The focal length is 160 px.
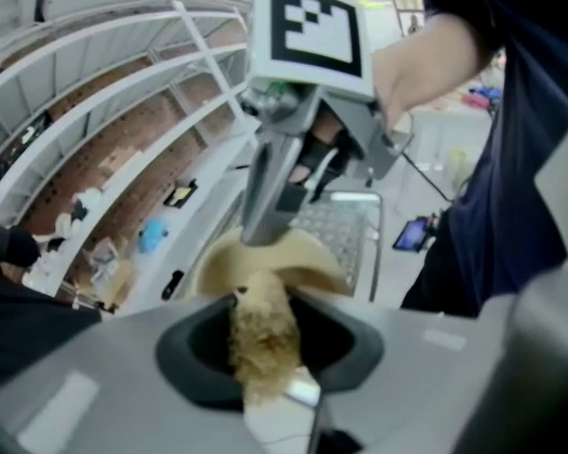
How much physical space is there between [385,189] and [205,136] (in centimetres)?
184.2

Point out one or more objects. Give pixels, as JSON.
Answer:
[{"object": "bowl", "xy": [281, 255]}]

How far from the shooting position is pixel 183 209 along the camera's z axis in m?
0.903

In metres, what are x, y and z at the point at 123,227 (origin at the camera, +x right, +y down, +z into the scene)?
(-1.241, 0.043, 0.933)

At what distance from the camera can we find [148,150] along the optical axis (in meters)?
0.628

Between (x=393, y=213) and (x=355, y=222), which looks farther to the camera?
(x=393, y=213)

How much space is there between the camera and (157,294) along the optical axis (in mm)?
1072

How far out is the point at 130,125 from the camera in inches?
32.78

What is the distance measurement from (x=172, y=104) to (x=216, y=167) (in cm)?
93.9

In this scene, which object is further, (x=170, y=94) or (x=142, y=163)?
(x=170, y=94)

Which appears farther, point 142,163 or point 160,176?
point 160,176

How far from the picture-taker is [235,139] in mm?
1321

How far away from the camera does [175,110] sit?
1.149 m

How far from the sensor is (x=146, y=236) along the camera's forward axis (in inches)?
30.89

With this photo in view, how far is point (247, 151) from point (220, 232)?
1.607 m

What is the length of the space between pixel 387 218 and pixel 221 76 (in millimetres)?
1689

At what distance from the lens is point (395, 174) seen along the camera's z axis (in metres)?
1.242

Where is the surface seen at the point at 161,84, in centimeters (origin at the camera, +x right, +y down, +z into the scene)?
(-104.6, -122.4, 85.7)
